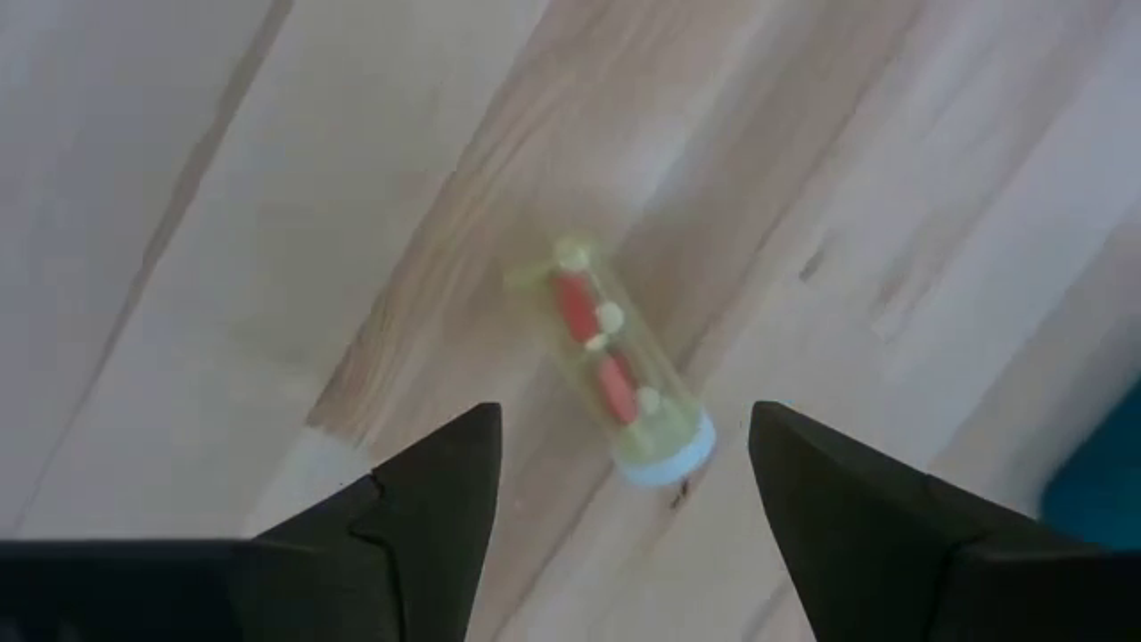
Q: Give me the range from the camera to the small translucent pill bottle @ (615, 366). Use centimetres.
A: 15.6 centimetres
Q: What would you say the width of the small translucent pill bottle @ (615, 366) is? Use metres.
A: 0.024 metres
